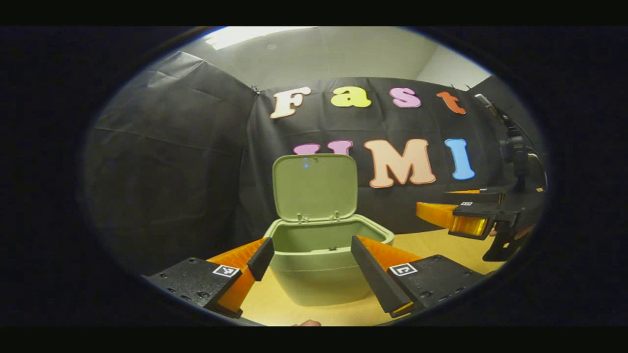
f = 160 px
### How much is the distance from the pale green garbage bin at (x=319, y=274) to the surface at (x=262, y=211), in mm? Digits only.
795

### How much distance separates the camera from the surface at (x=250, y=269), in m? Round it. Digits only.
0.09

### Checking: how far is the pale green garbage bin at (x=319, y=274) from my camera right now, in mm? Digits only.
199

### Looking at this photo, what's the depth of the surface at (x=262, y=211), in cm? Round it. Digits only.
92

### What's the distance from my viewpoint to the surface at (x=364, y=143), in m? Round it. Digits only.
0.72

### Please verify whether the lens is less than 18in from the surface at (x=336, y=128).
Nope

